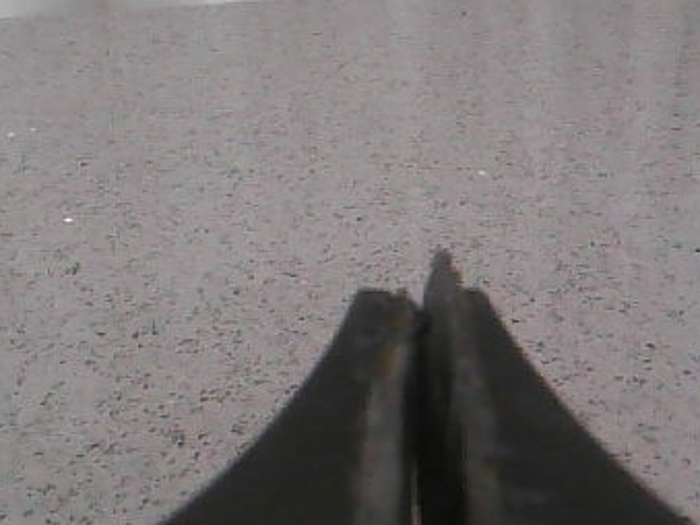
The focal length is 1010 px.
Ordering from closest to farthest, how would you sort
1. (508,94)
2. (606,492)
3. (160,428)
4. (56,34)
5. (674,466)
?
(606,492), (674,466), (160,428), (508,94), (56,34)

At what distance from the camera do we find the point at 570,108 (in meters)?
0.56

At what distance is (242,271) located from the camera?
44.8 centimetres

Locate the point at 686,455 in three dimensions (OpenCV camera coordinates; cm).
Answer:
(11.3, 6.4, 34.5)

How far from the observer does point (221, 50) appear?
65.7 centimetres

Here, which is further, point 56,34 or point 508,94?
point 56,34

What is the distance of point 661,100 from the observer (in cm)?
56.8

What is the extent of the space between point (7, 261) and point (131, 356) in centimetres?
9.7

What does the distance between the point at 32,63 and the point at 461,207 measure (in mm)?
324

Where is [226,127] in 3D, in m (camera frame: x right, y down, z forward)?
(-0.069, -0.075, 0.565)

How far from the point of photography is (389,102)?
58.1cm

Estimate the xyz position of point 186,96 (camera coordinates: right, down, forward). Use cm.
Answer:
(-9.7, -9.8, 60.1)

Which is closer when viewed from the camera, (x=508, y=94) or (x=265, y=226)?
(x=265, y=226)

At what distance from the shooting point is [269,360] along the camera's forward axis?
15.67 inches

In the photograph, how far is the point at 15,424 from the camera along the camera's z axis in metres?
0.38

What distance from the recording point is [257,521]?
0.07 m

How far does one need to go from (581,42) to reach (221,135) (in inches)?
9.86

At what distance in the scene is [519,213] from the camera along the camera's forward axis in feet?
1.55

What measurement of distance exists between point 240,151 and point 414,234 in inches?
4.87

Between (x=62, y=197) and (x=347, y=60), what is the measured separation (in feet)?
0.69

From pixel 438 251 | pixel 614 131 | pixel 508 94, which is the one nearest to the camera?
pixel 438 251

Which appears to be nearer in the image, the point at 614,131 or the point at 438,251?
the point at 438,251

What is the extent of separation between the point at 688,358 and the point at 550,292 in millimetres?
63
